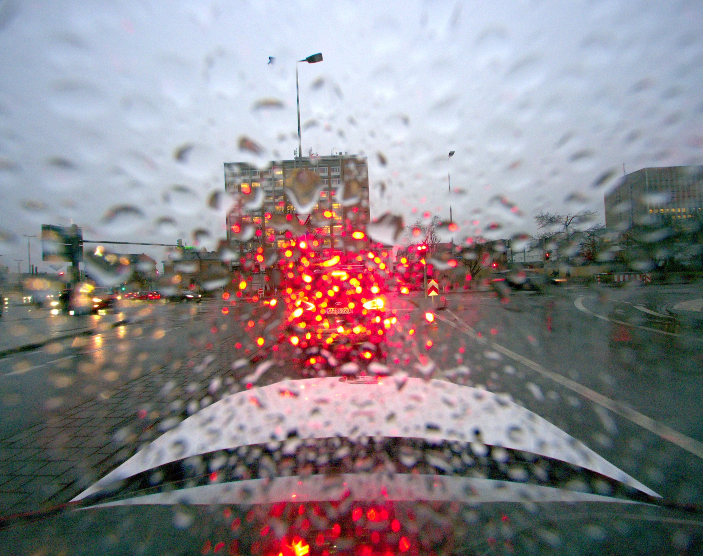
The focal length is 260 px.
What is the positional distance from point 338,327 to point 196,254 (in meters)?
60.3

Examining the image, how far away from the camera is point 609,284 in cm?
2320

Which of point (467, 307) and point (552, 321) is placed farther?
point (467, 307)

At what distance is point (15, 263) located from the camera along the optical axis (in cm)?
5079

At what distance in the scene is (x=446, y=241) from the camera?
484 inches

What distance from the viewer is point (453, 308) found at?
39.7ft

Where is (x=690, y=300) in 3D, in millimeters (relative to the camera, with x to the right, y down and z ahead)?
(13505, 971, 10641)

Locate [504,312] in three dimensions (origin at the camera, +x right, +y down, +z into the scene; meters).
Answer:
(5.92, 1.40, 10.49)

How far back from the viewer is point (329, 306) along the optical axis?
15.9ft

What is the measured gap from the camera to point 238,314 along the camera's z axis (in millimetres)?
27972

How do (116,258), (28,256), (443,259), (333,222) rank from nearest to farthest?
(333,222) < (443,259) < (28,256) < (116,258)

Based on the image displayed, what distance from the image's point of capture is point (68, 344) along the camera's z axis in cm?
758

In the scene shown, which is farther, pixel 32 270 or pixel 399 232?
pixel 32 270

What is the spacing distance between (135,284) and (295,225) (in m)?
68.1

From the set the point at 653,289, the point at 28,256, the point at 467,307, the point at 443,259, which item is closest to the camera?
the point at 467,307

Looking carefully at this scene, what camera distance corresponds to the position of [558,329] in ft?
23.3

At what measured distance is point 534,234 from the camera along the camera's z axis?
4635cm

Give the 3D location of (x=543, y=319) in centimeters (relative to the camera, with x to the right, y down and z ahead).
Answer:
(628, 142, 884)

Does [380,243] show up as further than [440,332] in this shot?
Yes

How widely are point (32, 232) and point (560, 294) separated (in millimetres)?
85114

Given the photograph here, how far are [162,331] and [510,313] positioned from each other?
12.5 meters

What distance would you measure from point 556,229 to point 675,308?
44319 mm

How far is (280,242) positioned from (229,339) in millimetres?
7124
